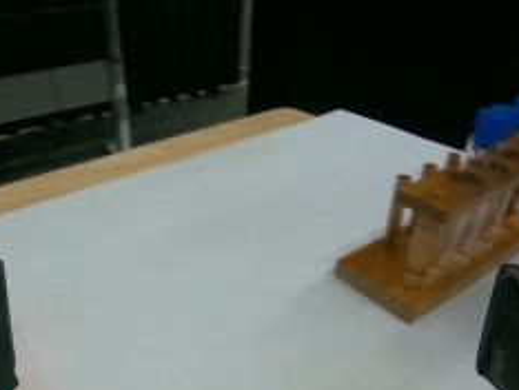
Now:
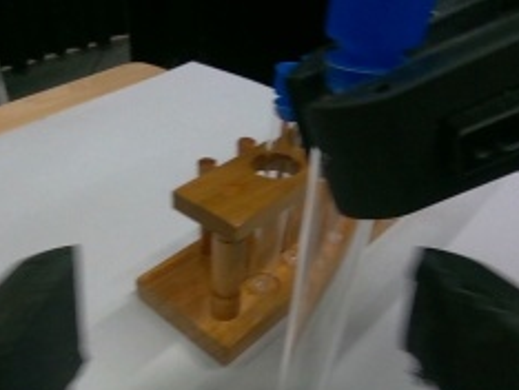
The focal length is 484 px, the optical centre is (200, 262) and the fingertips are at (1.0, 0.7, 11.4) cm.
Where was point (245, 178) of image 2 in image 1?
[447, 185]
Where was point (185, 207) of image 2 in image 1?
[405, 200]
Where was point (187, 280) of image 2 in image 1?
[376, 263]
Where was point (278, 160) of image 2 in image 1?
[466, 178]
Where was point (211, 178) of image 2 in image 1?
[423, 184]
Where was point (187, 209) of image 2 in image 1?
[407, 202]
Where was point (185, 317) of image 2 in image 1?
[378, 288]
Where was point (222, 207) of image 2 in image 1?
[437, 201]
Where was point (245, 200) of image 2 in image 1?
[451, 198]
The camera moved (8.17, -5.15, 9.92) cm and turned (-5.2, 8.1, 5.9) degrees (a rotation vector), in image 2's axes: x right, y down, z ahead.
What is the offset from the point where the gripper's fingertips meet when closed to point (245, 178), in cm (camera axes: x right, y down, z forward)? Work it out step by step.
Same point in image 1: (447, 185)
Lens distortion: small
Corrected for the turn = (447, 185) rotated by (5.2, -8.1, -5.9) degrees = (359, 124)
Disparity in x = 359 - 245 = 114 px
Pixels from centre = 359 - 200 = 159 px
Depth = (focal length * move right - pixels from centre * move ahead) / disparity = (484 * 8.17 - 159 * 9.92) / 114 = (3954.28 - 1577.28) / 114 = 2377 / 114 = 20.9 cm
Right of the camera = (x - centre x) * depth / focal length = (245 - 200) * 20.9 / 484 = 1.9 cm
Down from the camera = (y - centre y) * depth / focal length = (178 - 262) * 20.9 / 484 = -3.6 cm
From the fingertips = (right, down, depth) - fingertips = (1.9, -3.6, 20.9) - (1.0, 0.7, 11.4) = (0.9, -4.3, 9.5) cm
Between the fingers? no
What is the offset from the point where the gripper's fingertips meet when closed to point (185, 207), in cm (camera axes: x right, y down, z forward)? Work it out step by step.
Same point in image 1: (405, 200)
Lens distortion: small
Corrected for the turn = (405, 200) rotated by (5.2, -8.1, -5.9) degrees = (322, 142)
Disparity in x = 322 - 185 = 137 px
Pixels from centre = 322 - 200 = 122 px
Depth = (focal length * move right - pixels from centre * move ahead) / disparity = (484 * 8.17 - 122 * 9.92) / 137 = (3954.28 - 1210.24) / 137 = 2744.04 / 137 = 20.0 cm
Right of the camera = (x - centre x) * depth / focal length = (185 - 200) * 20.0 / 484 = -0.6 cm
Down from the camera = (y - centre y) * depth / focal length = (207 - 262) * 20.0 / 484 = -2.3 cm
From the fingertips = (right, down, depth) - fingertips = (-0.6, -2.3, 20.0) - (1.0, 0.7, 11.4) = (-1.6, -3.0, 8.6) cm
Between the fingers? no
